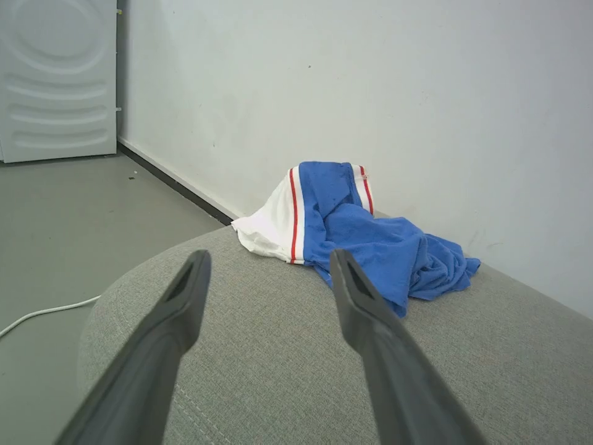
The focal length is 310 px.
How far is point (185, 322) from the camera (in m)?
0.078
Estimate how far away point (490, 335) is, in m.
0.309
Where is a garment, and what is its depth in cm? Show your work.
Pixel: (314, 218)
Opposite edges: (272, 193), (469, 281)
Apparent span = √((469 - 272)² + (281 - 193)²) = 216 px
True span ≈ 28.3 cm
Distance from the camera = focal length × true span / apparent span = 310 × 28.3 / 216 = 40.6 cm
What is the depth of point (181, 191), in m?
1.328
